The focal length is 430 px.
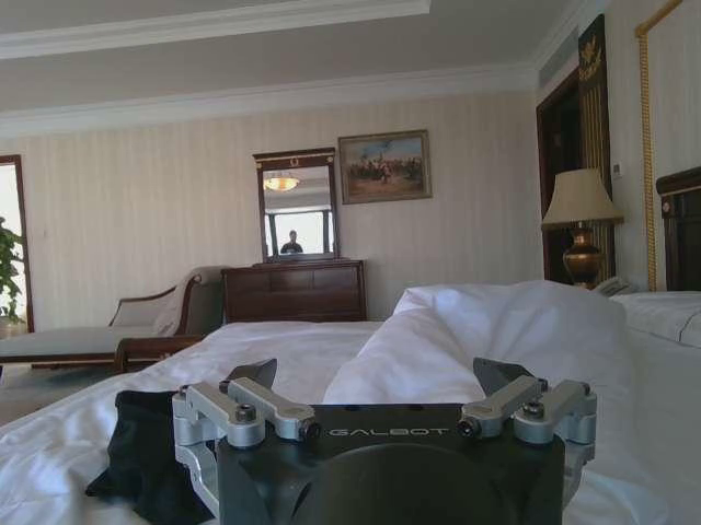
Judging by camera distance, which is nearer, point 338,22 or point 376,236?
point 338,22

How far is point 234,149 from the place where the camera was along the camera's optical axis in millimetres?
3959

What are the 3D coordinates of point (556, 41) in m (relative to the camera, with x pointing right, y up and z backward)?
(1.520, 1.689, -3.166)

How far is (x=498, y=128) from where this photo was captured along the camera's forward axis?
3.750 metres

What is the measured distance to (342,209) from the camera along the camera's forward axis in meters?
3.890

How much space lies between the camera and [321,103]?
3.875 metres

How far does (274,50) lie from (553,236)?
266.2 centimetres

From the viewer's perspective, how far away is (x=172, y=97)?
12.966 feet

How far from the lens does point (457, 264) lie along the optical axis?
3812mm

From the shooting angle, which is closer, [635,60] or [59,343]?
[635,60]

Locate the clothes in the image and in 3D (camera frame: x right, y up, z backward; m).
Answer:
[144, 461], at (-0.265, -0.246, -0.545)

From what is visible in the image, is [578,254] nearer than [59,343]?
Yes

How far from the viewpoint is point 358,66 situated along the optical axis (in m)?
3.575

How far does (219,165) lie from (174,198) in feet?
1.735

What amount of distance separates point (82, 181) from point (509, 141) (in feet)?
13.051

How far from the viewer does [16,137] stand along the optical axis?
4.143m

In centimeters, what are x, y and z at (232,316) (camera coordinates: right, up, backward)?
(-96.6, -39.1, -350.0)

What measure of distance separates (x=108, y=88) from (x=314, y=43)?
1.893 meters
